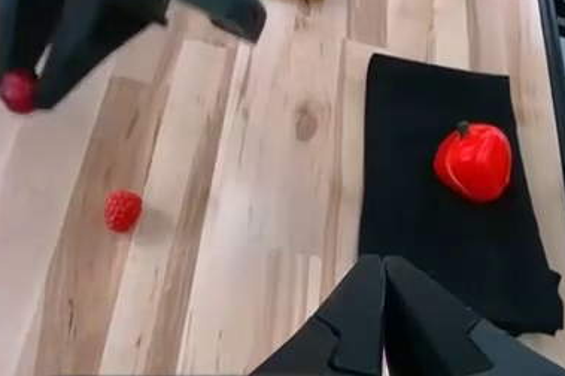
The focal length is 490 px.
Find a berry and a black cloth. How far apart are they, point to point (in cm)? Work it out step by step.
Berry: pixel (122, 214), depth ~ 31.2 cm
Black cloth: pixel (470, 243), depth ~ 37.8 cm
Difference in the image plane ~ 24.3 cm
Depth difference = 37.8 - 31.2 = 6.6 cm
Straight-line distance = sqrt(difference in the image plane**2 + depth difference**2) = sqrt(24.3**2 + 6.6**2) = 25.2 cm
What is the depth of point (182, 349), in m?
0.306
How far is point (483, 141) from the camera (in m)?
0.373
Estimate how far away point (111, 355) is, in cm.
29.3
